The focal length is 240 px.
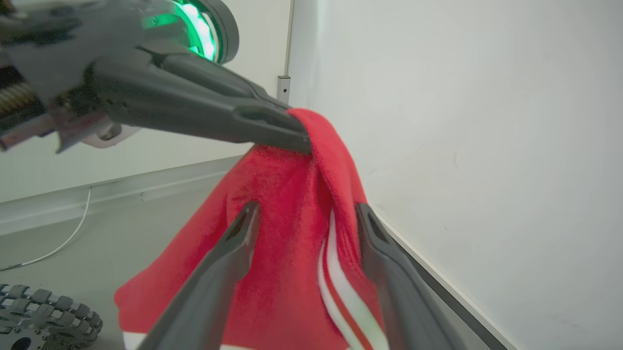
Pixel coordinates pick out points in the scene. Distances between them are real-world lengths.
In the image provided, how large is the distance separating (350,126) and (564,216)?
1.413ft

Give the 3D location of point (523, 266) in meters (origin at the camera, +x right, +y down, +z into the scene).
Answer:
(0.361, 0.124, 0.387)

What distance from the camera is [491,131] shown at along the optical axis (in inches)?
14.90

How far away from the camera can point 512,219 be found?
388 millimetres

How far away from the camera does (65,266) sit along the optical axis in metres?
0.41

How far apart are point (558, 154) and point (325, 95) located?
1.559 feet

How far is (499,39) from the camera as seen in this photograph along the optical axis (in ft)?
1.10

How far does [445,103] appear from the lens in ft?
1.38

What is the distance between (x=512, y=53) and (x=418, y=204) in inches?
11.64

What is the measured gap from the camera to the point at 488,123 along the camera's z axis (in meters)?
0.38

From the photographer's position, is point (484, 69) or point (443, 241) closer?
point (484, 69)

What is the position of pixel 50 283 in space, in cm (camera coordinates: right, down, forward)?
(-44.3, 15.3, 37.5)

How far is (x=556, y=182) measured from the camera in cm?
33.8

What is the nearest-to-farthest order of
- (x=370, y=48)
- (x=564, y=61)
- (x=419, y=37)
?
(x=564, y=61)
(x=419, y=37)
(x=370, y=48)

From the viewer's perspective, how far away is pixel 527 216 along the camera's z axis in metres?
0.37

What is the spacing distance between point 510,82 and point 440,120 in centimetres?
11.6

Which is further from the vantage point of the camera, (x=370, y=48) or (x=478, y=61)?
(x=370, y=48)

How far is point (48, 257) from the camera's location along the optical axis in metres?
0.41

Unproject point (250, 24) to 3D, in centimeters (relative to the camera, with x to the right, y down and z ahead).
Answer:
(-12.6, -35.2, 48.6)

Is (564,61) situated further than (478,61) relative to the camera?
No

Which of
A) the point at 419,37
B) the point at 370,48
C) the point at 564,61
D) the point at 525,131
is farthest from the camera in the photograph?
the point at 370,48

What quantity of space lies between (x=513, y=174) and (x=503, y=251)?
139 mm

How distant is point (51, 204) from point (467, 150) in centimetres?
83.5
